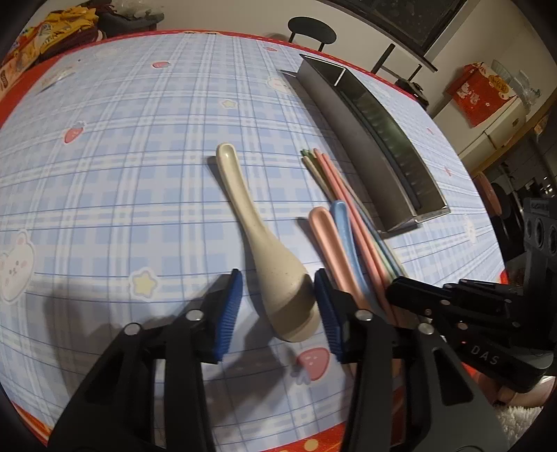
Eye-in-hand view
Q: For the bench located at [139, 146] and the cream spoon located at [268, 264], which is farther from the camera?
A: It's the bench.
Q: For the spot at [279, 207] and the spot at [406, 159], which is farther from the camera?
A: It's the spot at [406, 159].
Q: For the spot at [176, 339] and the spot at [409, 109], which is farther from the camera?
A: It's the spot at [409, 109].
Q: For the spot at [109, 292] and the spot at [163, 168], which is farther from the camera?
A: It's the spot at [163, 168].
Q: Estimate the distance between the camera and the spot at [243, 264]. Report lengths in mm.
A: The camera is 133 mm from the spot at [243, 264].
Q: how far apart the bench located at [139, 146] and the cream spoon located at [268, 264]
Report lengths in mm.
A: Best guess: 142 mm.
